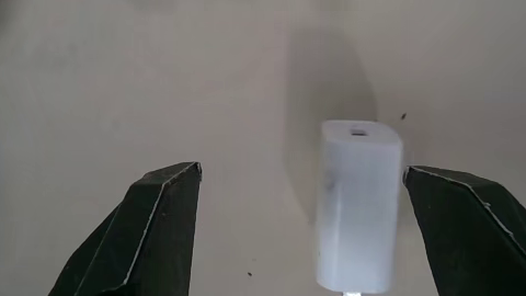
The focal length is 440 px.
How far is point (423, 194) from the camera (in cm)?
10.6
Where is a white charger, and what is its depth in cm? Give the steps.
Pixel: (363, 150)
Endpoints: (317, 214), (396, 219)
Size in the image = √((396 − 317)² + (219 − 214)²) = 79 px
Real size ≈ 2.1 cm
Distance = focal length × real size ÷ size in the image = 440 × 2.1 ÷ 79 = 11.7 cm
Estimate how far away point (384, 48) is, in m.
0.144
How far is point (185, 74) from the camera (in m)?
0.151
